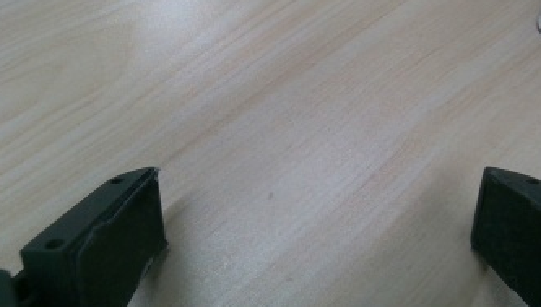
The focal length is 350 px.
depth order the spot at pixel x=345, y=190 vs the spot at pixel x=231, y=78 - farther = the spot at pixel x=231, y=78
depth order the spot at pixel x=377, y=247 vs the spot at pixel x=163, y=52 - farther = the spot at pixel x=163, y=52
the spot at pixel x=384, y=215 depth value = 4 inches
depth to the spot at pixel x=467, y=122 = 5 inches
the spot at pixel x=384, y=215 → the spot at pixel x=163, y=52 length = 4 inches
